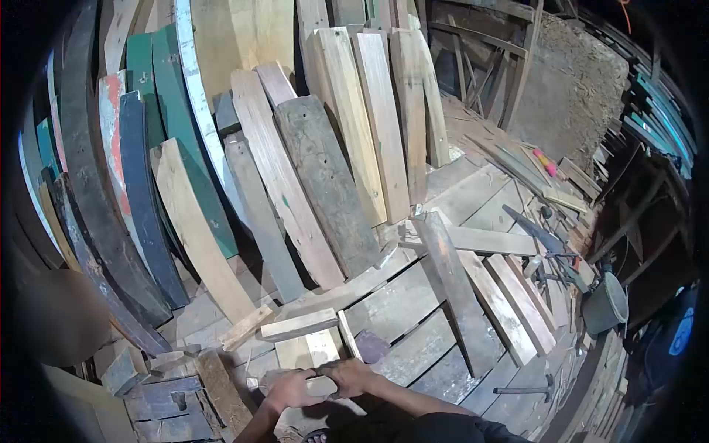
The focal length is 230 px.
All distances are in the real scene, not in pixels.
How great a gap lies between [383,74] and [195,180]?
0.733 m

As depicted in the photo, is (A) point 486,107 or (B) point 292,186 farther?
(A) point 486,107

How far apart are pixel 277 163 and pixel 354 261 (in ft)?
1.269

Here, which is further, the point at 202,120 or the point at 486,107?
the point at 486,107

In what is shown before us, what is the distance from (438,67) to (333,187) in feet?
5.762

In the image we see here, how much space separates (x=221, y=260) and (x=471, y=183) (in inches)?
46.70

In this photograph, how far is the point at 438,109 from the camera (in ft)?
3.212

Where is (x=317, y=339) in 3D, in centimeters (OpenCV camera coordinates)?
(-13.0, 36.8, 62.3)

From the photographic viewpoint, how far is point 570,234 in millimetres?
868

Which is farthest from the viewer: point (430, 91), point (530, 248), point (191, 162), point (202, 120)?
point (430, 91)

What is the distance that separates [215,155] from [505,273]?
1.121m

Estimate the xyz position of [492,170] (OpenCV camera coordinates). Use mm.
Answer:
(786, -292, 1164)

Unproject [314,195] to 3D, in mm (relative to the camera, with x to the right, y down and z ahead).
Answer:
(-131, -71, 649)

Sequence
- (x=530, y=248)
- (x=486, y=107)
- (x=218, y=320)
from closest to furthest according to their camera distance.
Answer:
(x=218, y=320) < (x=530, y=248) < (x=486, y=107)

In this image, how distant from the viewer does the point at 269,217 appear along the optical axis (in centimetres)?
62.2

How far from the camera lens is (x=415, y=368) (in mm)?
590

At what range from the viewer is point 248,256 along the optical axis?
774 mm

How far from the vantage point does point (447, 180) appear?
1114 mm

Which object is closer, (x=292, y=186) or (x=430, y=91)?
(x=292, y=186)

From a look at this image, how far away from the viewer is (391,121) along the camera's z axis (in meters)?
0.742

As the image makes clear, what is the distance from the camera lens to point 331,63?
0.592m

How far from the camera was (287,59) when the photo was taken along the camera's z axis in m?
0.655

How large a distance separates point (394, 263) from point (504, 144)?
1.187m
